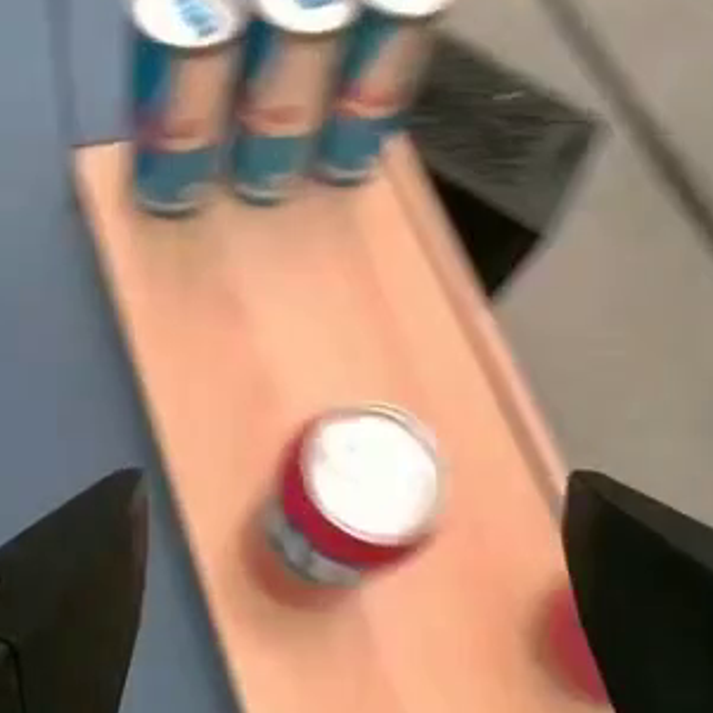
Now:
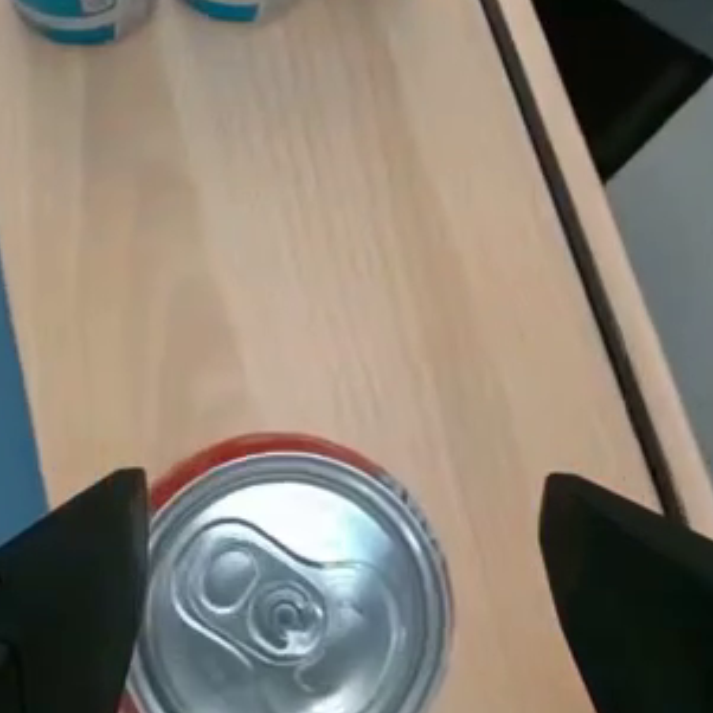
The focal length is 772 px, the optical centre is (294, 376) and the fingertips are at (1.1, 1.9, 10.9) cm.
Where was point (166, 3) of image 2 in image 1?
[222, 196]
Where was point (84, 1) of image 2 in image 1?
[178, 193]
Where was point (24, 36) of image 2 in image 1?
[140, 214]
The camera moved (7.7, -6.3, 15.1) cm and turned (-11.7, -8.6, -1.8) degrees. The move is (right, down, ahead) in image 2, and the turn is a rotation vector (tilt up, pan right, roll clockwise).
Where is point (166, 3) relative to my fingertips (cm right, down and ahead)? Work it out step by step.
In image 1: (222, 196)
Lens distortion: small
Without the rotation = (222, 196) rotated by (11.7, 8.6, 1.8) degrees = (346, 19)
Parallax in x = 346 - 166 = 180 px
Pixels from centre = 346 - 294 = 52 px
Depth = (focal length * move right - pixels from centre * move ahead) / parallax = (772 * 7.7 - 52 * 15.1) / 180 = (5944.4 - 785.2) / 180 = 5159.2 / 180 = 28.7 cm
Right of the camera = (x - centre x) * depth / focal length = (166 - 294) * 28.7 / 772 = -4.8 cm
Down from the camera = (y - centre y) * depth / focal length = (3 - 376) * 28.7 / 772 = -13.9 cm
From the fingertips = (right, down, depth) - fingertips = (-4.8, -13.9, 28.7) - (1.1, 1.9, 10.9) = (-5.9, -15.8, 17.8) cm
Is that point where the fingertips would close? no
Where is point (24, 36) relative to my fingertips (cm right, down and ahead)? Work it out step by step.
In image 1: (140, 214)
Lens distortion: small
Without the rotation = (140, 214) rotated by (11.7, 8.6, 1.8) degrees = (260, 41)
Parallax in x = 260 - 24 = 236 px
Pixels from centre = 260 - 294 = -34 px
Depth = (focal length * move right - pixels from centre * move ahead) / parallax = (772 * 7.7 - (-34) * 15.1) / 236 = (5944.4 - (-513.4)) / 236 = 6457.8 / 236 = 27.4 cm
Right of the camera = (x - centre x) * depth / focal length = (24 - 294) * 27.4 / 772 = -9.6 cm
Down from the camera = (y - centre y) * depth / focal length = (36 - 376) * 27.4 / 772 = -12.1 cm
From the fingertips = (right, down, depth) - fingertips = (-9.6, -12.1, 27.4) - (1.1, 1.9, 10.9) = (-10.7, -14.0, 16.5) cm
Is that point where the fingertips would close? no
